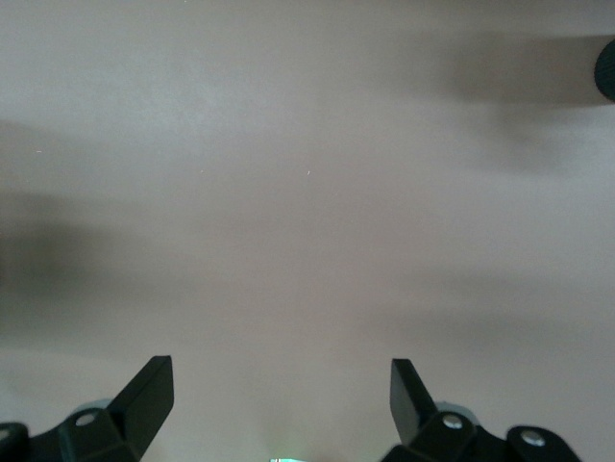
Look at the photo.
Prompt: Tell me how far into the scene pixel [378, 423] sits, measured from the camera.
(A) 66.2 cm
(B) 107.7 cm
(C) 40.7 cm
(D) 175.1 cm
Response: A

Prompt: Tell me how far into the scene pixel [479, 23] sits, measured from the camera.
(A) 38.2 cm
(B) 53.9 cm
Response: B

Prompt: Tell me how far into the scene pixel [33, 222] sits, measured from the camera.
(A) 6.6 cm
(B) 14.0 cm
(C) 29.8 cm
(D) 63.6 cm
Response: D

